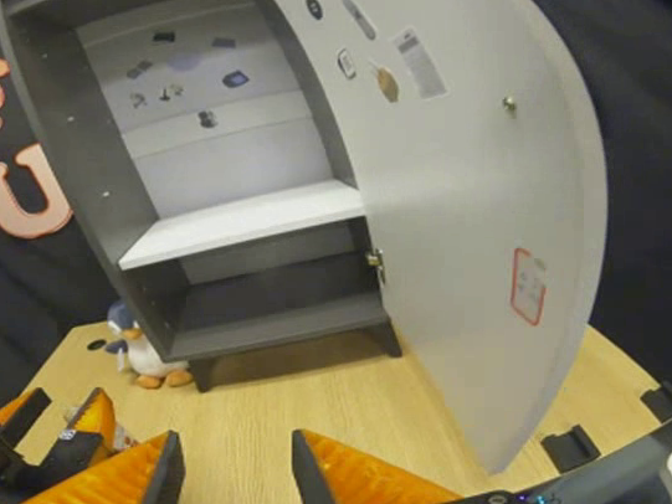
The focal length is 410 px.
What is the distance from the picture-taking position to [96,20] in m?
0.598

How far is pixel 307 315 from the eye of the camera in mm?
734

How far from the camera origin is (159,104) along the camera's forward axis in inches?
29.21

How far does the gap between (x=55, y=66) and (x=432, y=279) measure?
0.670 m

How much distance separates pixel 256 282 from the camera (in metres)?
0.908

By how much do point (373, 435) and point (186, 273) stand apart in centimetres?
62.3

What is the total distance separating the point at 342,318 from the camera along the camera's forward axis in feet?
2.323

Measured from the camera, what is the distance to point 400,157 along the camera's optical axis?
15.64 inches

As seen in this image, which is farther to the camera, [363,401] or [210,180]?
[210,180]

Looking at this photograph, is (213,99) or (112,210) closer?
(112,210)

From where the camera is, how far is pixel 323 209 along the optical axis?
0.617 metres

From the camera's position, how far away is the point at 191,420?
604 millimetres

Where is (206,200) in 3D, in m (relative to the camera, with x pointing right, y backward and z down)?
(-0.294, -0.878, -0.140)

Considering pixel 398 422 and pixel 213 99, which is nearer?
pixel 398 422

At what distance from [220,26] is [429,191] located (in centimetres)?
69.1

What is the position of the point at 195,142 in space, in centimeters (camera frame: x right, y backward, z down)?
(-29.6, -80.9, -28.4)

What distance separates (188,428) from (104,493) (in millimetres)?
603

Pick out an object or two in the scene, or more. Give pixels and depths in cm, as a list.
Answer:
- cabinet door [437, 191]: 35.2 cm
